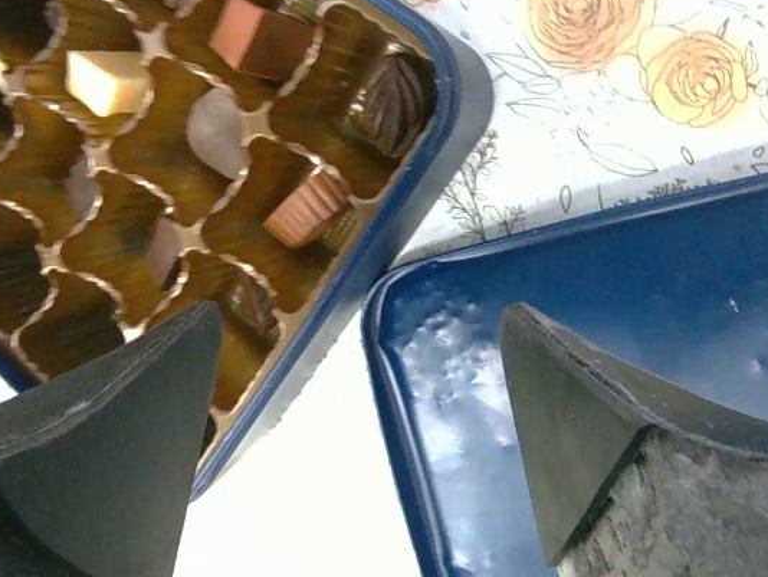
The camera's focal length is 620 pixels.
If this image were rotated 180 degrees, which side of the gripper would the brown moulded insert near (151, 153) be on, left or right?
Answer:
right
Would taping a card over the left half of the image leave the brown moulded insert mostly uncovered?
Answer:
no
